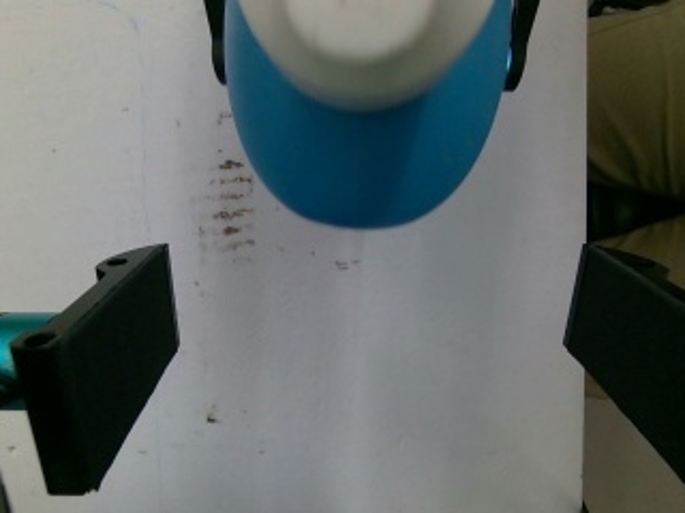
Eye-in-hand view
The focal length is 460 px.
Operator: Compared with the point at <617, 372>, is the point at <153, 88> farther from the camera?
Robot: Yes
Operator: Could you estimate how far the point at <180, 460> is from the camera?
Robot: 12.9 inches
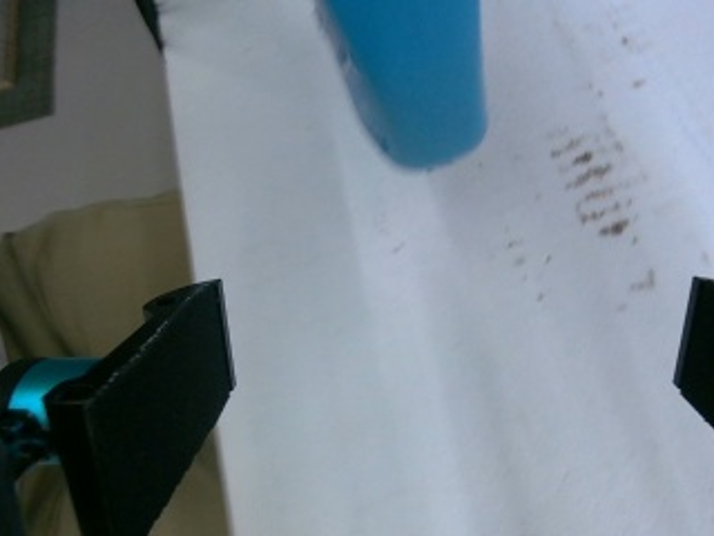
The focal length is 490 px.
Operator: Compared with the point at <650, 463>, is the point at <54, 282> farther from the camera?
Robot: Yes
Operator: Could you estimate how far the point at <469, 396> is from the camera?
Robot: 9.6 inches
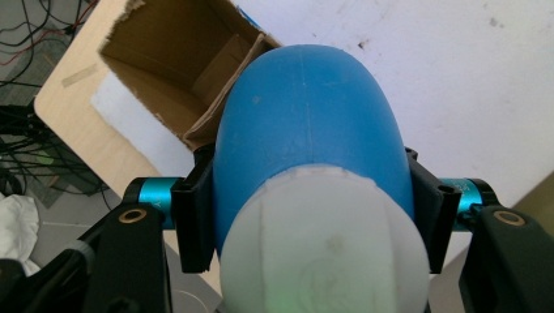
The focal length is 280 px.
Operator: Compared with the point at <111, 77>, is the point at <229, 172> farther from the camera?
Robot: No
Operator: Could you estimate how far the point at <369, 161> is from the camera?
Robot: 3.2 inches
